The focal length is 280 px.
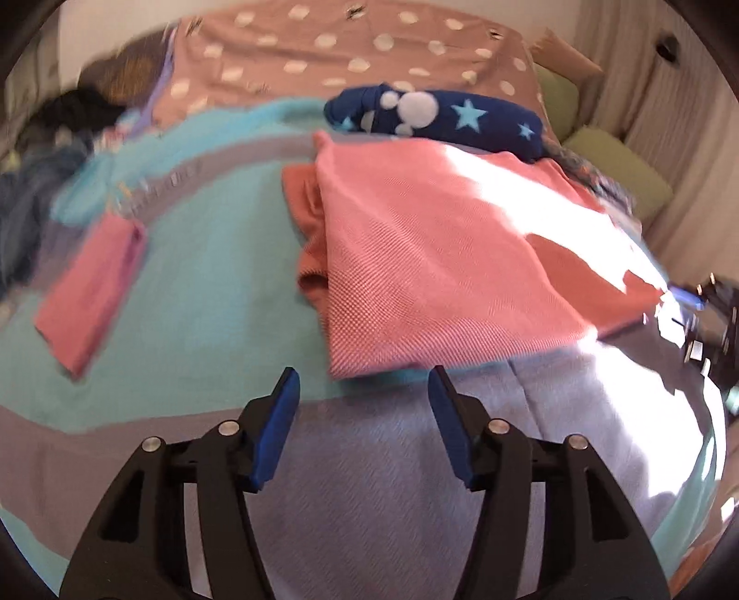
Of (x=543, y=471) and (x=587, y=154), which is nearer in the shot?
(x=543, y=471)

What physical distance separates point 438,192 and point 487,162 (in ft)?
0.46

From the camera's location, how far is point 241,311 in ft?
0.51

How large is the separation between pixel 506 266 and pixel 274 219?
0.580 ft

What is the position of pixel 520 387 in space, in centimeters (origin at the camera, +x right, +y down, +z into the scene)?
(8.4, 4.7, 13.3)

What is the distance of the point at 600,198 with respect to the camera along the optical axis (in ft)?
1.06

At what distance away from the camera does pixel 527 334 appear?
0.466ft

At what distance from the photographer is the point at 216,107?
536 mm

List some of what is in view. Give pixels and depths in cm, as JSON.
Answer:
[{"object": "bed", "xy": [222, 286], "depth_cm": 16.9}]

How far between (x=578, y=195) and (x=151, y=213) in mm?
588

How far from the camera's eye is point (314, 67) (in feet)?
2.09

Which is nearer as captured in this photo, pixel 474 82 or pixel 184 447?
pixel 184 447

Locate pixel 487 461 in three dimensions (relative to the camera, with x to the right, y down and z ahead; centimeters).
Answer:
(3.2, 4.3, 6.2)

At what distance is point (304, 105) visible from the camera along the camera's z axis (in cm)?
48.5

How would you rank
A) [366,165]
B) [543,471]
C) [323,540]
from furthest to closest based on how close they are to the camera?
1. [366,165]
2. [323,540]
3. [543,471]

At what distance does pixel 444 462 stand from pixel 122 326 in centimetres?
25.7

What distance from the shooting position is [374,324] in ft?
0.41

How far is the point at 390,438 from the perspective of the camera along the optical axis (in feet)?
0.39
